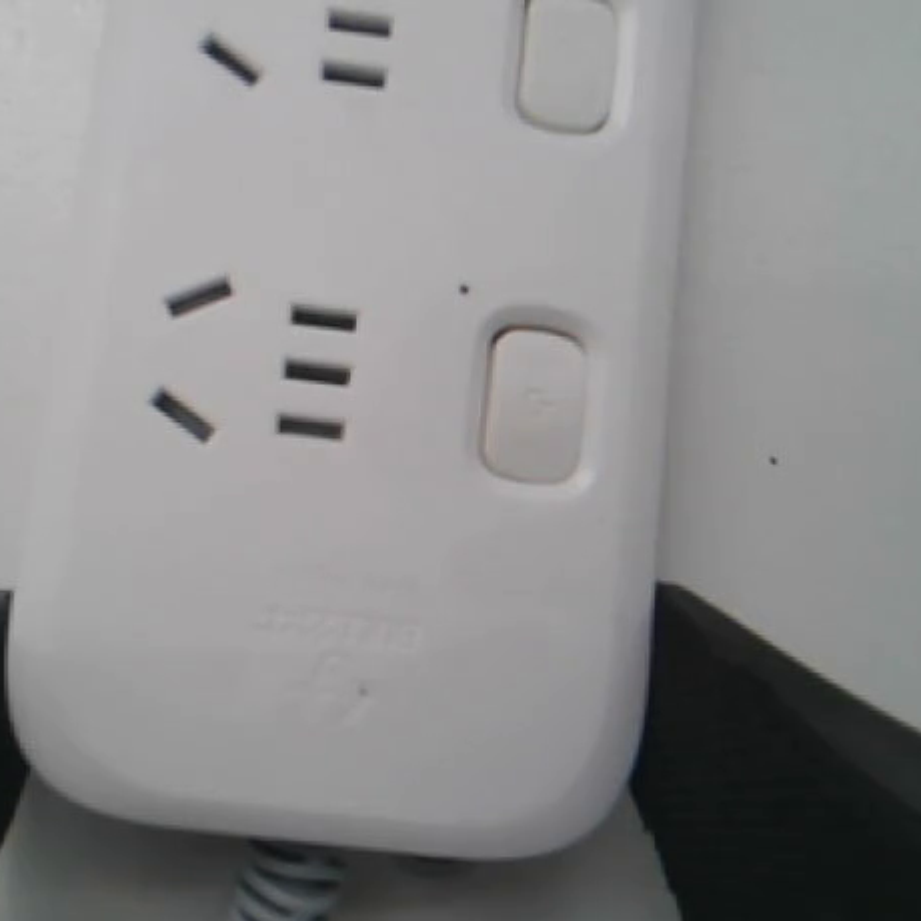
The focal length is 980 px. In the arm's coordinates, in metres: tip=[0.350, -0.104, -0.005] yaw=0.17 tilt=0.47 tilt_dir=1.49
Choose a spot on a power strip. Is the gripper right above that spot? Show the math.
Power strip: at (345, 501)
Going straight down, the gripper lands at: (334, 698)
Offset right in the picture ≈ -0.001 m
Offset up in the picture ≈ 0.023 m
Picture right, in the arm's axes = (cos(yaw), sin(yaw)) = (cos(0.17), sin(0.17)) = (0.986, 0.169)
Picture up, in the arm's axes = (-sin(yaw), cos(yaw)) = (-0.169, 0.986)
Move = offset right × picture right + offset up × picture up = -0.001 × (0.986, 0.169) + 0.023 × (-0.169, 0.986) = (-0.005, 0.023) m
Target = tip + move = (0.350, -0.104) + (-0.005, 0.023) = (0.345, -0.081) m
Length of the move = √((-0.005)² + 0.023²) = 0.024 m
Lined up (within 0.02 m)? 0.024 ≥ 0.02, so no
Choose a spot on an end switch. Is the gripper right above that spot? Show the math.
End switch: at (535, 401)
Going straight down, the gripper lands at: (334, 698)
Offset right in the picture ≈ 0.020 m
Offset up in the picture ≈ 0.034 m
Picture right, in the arm's axes = (cos(yaw), sin(yaw)) = (cos(0.17), sin(0.17)) = (0.986, 0.169)
Picture up, in the arm's axes = (-sin(yaw), cos(yaw)) = (-0.169, 0.986)
Move = offset right × picture right + offset up × picture up = 0.020 × (0.986, 0.169) + 0.034 × (-0.169, 0.986) = (0.014, 0.037) m
Target = tip + move = (0.350, -0.104) + (0.014, 0.037) = (0.364, -0.067) m
Length of the move = √(0.014² + 0.037²) = 0.040 m
Lined up (within 0.02 m)? 0.040 ≥ 0.02, so no
